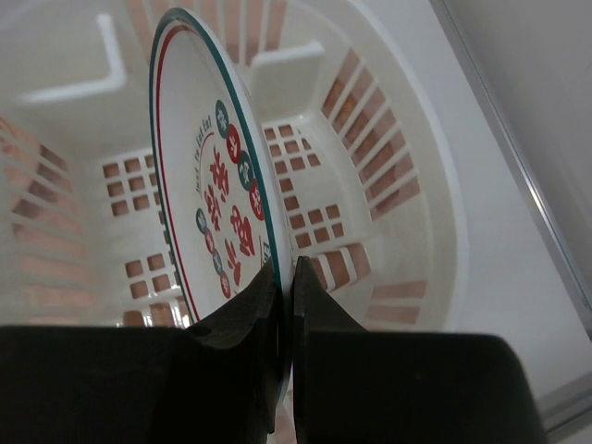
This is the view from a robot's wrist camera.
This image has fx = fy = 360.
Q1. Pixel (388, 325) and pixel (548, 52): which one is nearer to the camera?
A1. pixel (388, 325)

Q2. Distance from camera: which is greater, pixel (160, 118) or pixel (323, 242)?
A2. pixel (323, 242)

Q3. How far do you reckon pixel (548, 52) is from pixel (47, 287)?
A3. 606 mm

